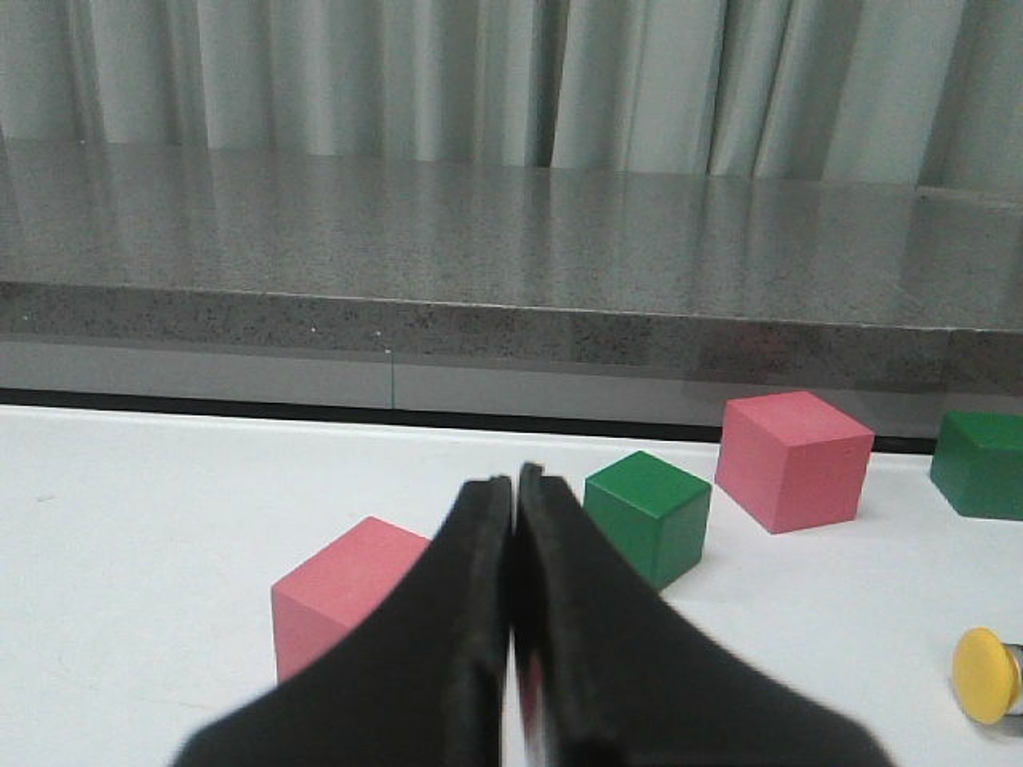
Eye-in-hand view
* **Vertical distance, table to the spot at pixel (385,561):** 6 centimetres.
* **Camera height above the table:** 27 centimetres.
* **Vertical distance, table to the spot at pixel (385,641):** 22 centimetres.
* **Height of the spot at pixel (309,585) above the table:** 6 centimetres.
